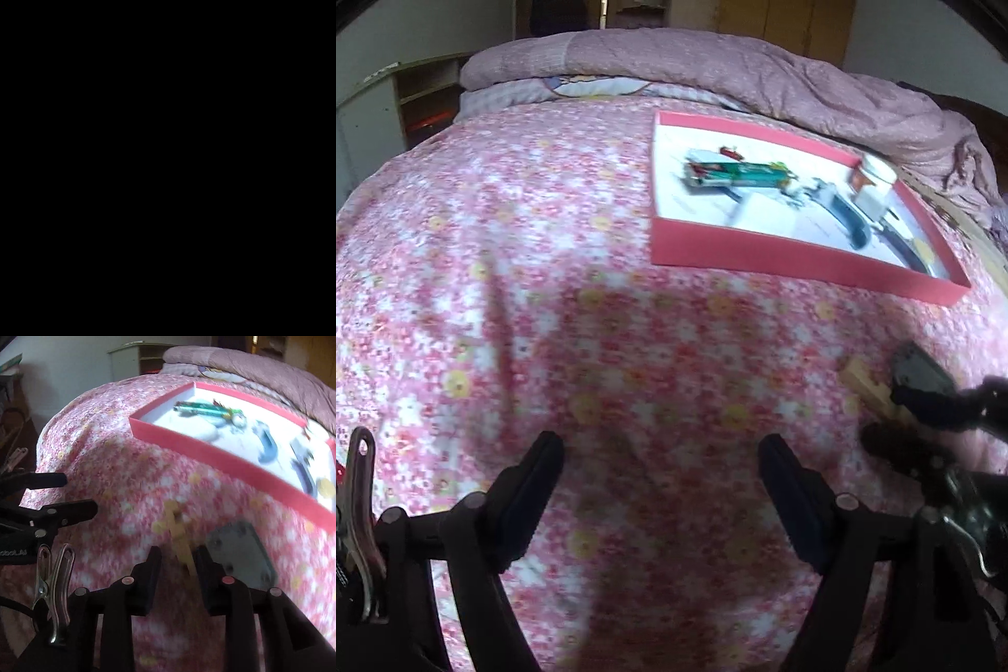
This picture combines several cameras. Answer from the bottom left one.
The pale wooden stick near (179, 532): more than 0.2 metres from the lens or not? No.
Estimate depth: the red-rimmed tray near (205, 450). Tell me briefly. In camera coordinates, the red-rimmed tray near (205, 450) has a depth of 0.146 metres.
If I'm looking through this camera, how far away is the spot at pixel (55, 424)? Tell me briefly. Relative to the camera, the spot at pixel (55, 424) sits at a depth of 0.268 metres.
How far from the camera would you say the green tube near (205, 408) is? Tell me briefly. Relative to the camera, the green tube near (205, 408) sits at a depth of 0.181 metres.
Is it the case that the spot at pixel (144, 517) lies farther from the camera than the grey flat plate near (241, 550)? Yes.
